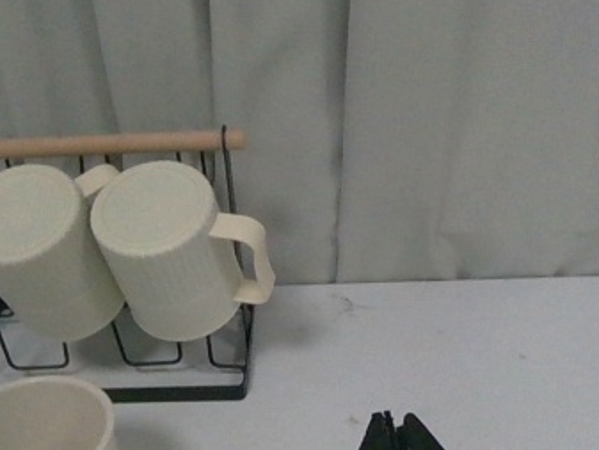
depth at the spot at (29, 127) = 520 mm
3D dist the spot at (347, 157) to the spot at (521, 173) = 138 mm
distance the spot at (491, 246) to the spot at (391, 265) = 85 mm
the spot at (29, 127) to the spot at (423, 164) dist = 294 mm
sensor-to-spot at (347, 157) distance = 541 mm
